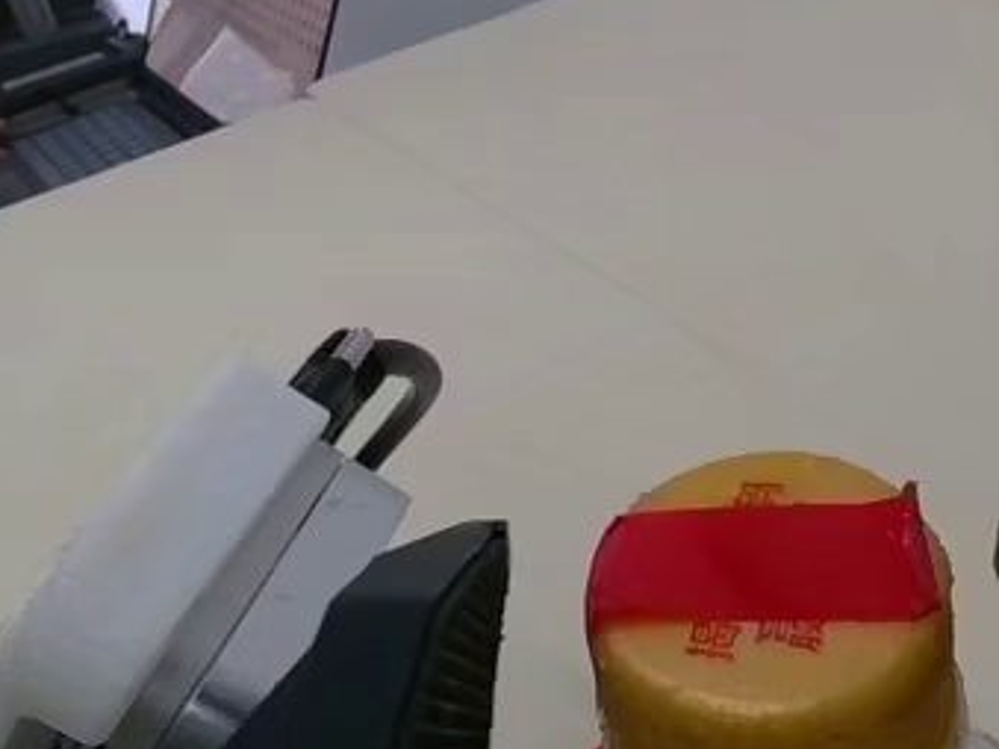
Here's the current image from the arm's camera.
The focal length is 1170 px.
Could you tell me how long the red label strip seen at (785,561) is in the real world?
2.6 cm
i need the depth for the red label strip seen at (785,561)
8.8 cm
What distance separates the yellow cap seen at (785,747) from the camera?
8.0 cm
